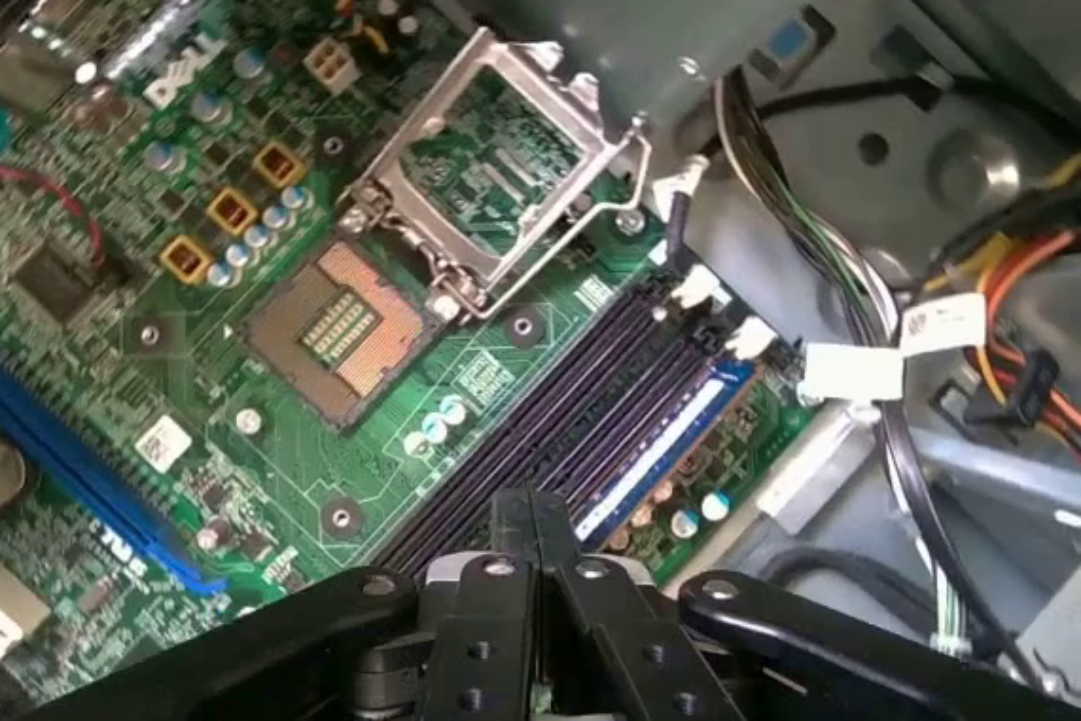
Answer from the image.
I'd like the distance from the camera to the green motherboard. Use cm. A rough figure will do. Digits only.
Answer:
21
What does the square metal processor socket measure across (cm)? A rough figure will do. Digits only.
Answer:
4
Estimate the real-world distance between the green motherboard located at [114, 260] and the square metal processor socket located at [334, 324]. Use cm. A rough figure will do. Digits only.
Answer:
6
